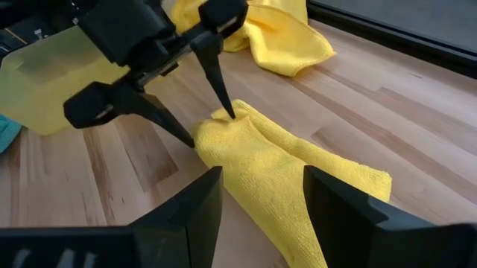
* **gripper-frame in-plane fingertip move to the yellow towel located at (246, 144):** left by 0.3 inches; down by 1.6 inches
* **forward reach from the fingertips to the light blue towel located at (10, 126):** 9.4 inches
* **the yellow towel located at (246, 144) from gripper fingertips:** 5.5 inches
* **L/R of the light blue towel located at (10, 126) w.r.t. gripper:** left
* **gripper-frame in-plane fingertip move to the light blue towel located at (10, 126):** left by 13.9 inches; down by 2.3 inches
